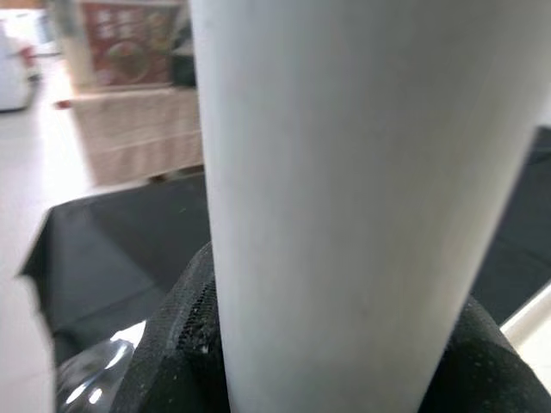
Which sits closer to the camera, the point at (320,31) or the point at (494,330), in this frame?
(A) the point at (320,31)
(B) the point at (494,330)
(A) the point at (320,31)
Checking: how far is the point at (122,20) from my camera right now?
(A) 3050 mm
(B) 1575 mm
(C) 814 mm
(C) 814 mm
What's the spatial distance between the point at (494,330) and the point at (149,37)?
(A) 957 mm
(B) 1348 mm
(A) 957 mm
